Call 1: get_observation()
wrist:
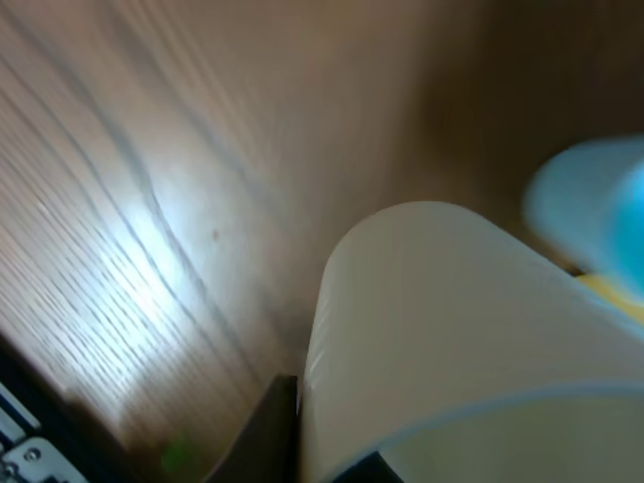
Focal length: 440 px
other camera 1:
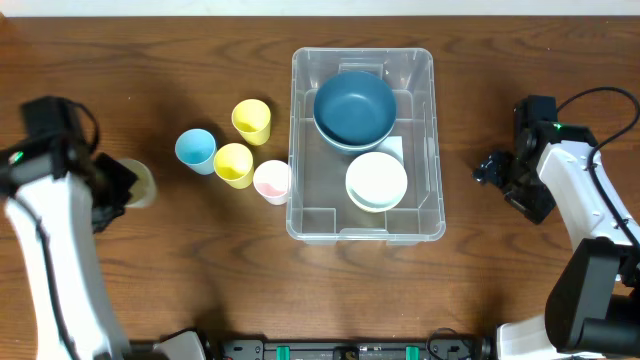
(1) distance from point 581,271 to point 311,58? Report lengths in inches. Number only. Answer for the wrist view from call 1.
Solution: 8.8
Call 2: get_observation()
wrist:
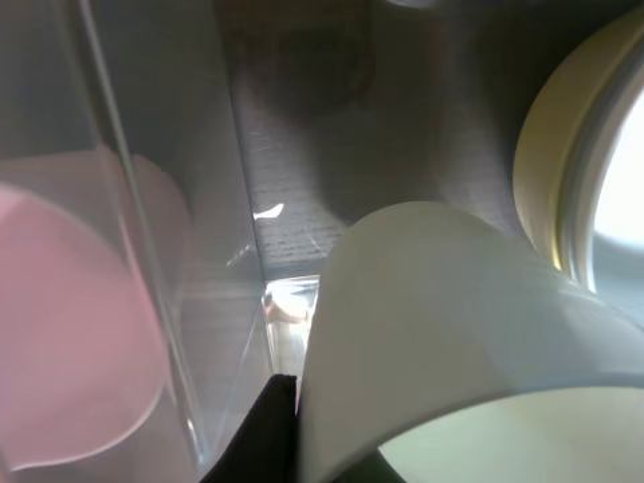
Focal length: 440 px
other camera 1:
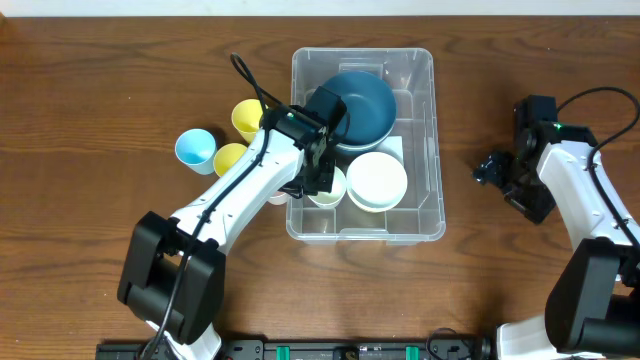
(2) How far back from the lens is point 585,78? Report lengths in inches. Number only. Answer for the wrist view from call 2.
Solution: 5.1
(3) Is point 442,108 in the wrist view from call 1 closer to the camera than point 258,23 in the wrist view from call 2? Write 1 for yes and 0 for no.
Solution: 0
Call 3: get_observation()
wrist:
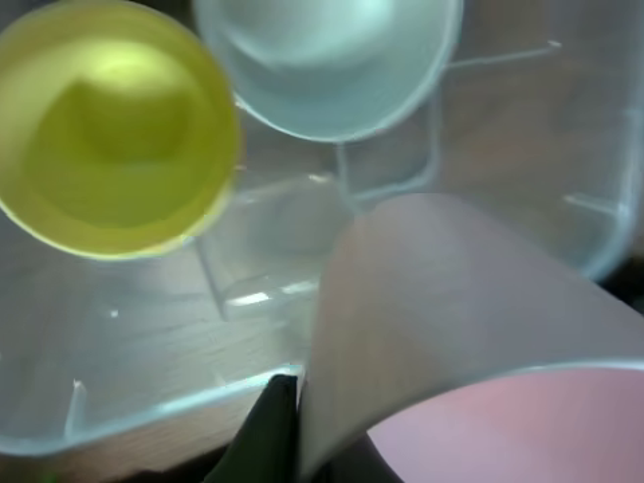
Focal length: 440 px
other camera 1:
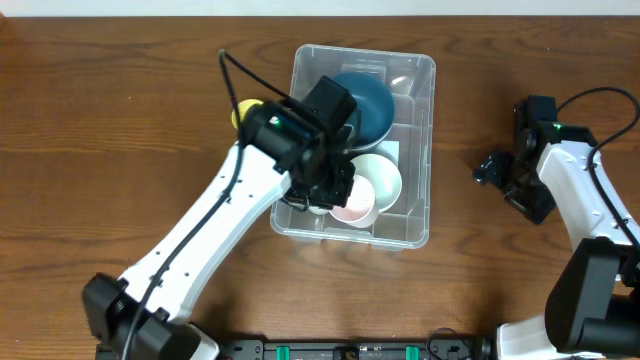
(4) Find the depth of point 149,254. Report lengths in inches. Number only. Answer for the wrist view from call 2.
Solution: 6.8
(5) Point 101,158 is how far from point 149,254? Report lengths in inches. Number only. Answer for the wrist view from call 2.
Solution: 1.6
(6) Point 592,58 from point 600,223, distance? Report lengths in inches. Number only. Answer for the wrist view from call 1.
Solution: 4.8
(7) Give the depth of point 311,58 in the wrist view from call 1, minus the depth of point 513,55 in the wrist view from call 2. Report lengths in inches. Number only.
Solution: 4.0
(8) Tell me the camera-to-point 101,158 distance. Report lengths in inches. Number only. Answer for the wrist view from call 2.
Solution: 6.2
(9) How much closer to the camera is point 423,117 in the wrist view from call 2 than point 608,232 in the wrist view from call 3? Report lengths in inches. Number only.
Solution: 9.4
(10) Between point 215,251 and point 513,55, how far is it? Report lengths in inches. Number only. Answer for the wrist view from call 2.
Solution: 5.2
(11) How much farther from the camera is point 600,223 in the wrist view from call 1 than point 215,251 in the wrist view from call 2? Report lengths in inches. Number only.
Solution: 1.4
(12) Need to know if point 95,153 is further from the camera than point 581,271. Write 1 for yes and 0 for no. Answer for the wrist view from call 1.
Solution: 0
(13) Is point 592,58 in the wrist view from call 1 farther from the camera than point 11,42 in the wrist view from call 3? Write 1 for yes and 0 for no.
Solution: 1
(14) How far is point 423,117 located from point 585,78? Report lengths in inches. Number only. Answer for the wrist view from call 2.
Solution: 2.0
